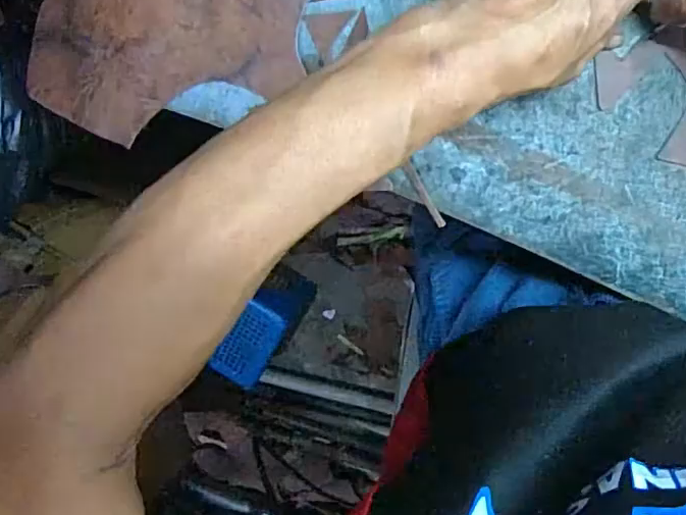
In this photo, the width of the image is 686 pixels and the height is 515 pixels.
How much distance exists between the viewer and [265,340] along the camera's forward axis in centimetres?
141.5

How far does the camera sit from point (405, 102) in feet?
0.81

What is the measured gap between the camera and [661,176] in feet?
1.16

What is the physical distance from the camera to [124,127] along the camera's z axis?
421 mm

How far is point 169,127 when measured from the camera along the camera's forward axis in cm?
42.0

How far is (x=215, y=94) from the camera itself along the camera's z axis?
15.96 inches

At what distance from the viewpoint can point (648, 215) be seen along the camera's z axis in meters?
0.36
